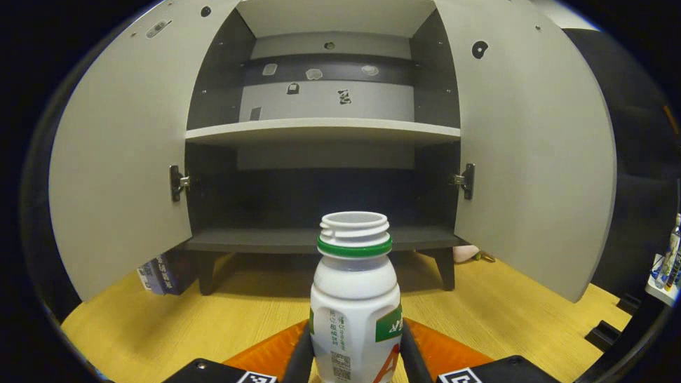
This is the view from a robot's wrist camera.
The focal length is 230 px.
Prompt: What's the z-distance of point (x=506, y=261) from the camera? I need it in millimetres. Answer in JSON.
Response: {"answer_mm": 209}

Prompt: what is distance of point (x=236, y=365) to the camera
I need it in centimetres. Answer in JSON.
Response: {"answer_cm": 6.6}

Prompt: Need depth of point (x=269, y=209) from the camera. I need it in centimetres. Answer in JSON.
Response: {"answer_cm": 53.9}

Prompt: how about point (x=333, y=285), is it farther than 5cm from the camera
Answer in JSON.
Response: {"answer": true}

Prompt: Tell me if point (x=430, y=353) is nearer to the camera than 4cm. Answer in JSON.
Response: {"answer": false}

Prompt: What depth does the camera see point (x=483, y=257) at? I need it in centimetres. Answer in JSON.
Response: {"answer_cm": 48.6}

